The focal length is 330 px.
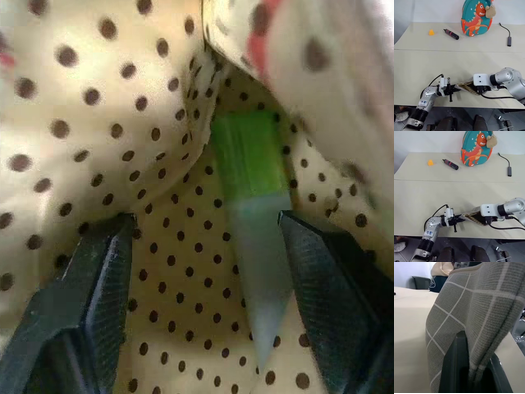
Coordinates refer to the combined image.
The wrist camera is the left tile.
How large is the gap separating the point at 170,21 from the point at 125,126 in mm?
28

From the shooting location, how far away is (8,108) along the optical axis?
0.211ft

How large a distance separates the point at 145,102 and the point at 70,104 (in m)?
0.019

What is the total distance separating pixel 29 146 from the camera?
0.226 ft

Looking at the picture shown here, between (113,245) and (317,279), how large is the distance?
0.050m

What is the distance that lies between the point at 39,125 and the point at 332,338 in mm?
80

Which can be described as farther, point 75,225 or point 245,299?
point 245,299

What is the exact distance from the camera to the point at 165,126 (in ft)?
0.293

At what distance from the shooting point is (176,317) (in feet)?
0.371

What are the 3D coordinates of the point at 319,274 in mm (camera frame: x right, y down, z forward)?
(29, 19, 77)

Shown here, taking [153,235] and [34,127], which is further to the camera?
[153,235]

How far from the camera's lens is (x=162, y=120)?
87mm

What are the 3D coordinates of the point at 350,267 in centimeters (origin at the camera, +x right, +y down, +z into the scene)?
(3.3, 1.5, 7.0)

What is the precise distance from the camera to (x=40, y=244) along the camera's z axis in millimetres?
75

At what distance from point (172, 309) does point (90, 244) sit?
0.049 meters

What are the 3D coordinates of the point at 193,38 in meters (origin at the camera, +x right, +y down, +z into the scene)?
(-0.001, -0.042, 0.085)

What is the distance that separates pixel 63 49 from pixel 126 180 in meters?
0.038

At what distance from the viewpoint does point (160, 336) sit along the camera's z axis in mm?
109

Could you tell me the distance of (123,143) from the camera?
8.3cm

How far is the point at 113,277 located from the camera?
7.4 cm

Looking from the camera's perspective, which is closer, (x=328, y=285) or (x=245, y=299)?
(x=328, y=285)
